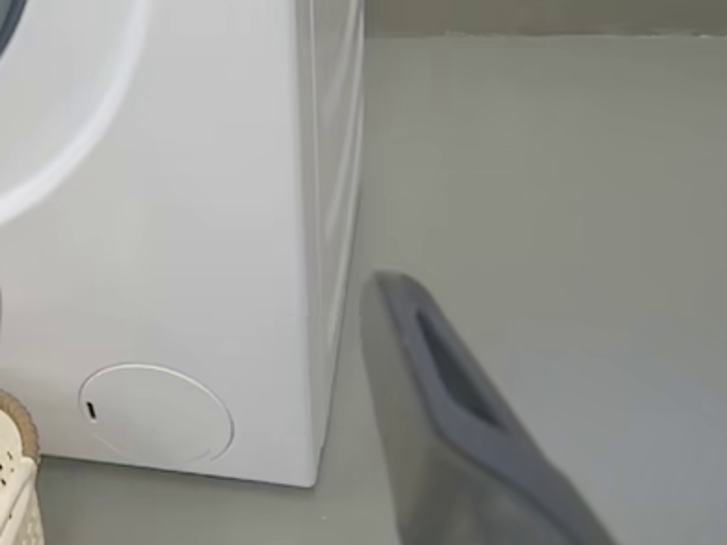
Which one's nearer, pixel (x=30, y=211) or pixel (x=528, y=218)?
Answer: pixel (x=30, y=211)
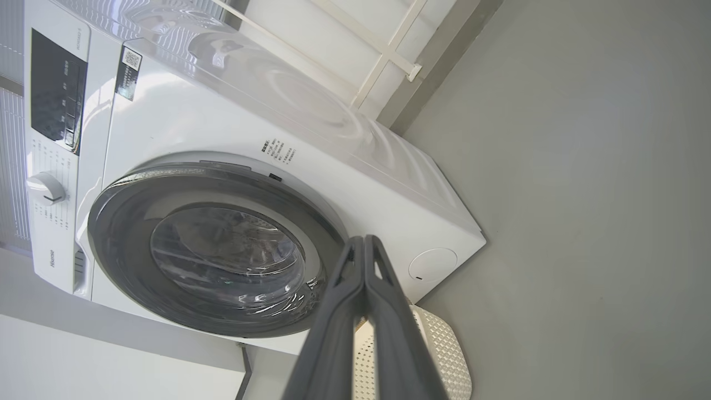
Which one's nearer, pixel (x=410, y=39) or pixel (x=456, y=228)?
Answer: pixel (x=456, y=228)
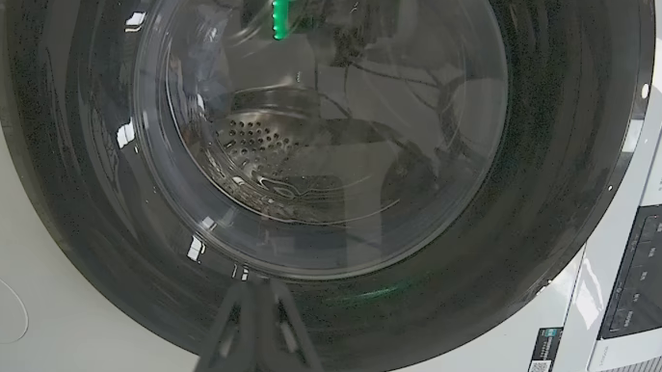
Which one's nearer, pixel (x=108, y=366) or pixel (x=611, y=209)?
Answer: pixel (x=611, y=209)
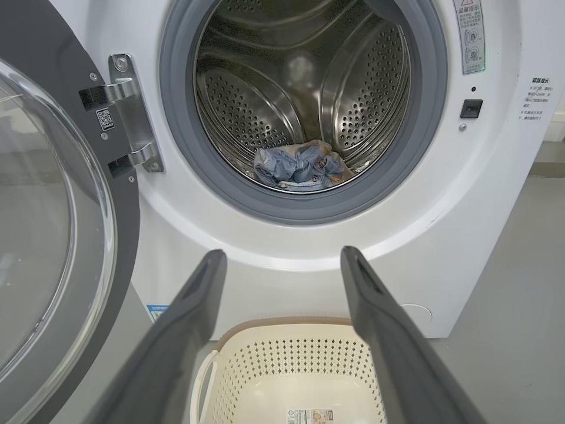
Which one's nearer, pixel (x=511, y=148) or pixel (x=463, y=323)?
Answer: pixel (x=511, y=148)
